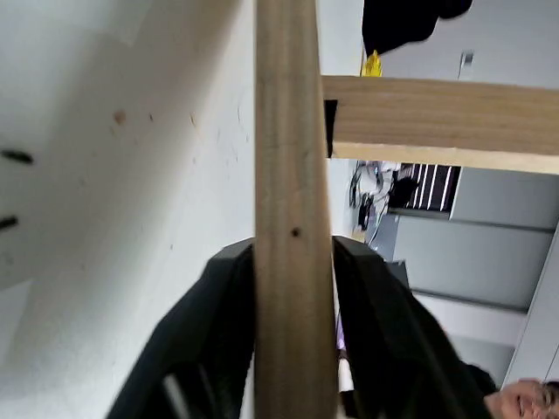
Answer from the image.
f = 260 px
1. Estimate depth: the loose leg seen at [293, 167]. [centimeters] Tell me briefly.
About 8.4 cm from the camera.
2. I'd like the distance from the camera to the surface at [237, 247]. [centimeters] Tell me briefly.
Looks like 9.1 cm.
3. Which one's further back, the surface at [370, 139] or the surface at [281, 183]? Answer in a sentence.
The more distant is the surface at [370, 139].
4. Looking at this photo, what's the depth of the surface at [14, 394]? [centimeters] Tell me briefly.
Approximately 5.8 cm.
